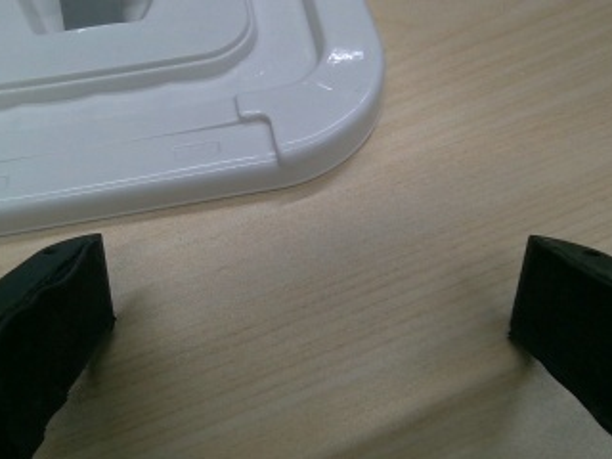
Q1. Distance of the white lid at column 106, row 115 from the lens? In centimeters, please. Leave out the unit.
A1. 11.5

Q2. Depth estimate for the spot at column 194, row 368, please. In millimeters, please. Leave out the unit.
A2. 93

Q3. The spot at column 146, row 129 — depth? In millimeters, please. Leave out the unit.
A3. 110

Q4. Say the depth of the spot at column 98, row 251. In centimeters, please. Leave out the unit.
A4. 7.9

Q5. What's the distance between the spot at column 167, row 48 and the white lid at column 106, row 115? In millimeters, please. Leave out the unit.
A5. 27

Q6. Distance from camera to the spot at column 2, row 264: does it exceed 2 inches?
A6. yes

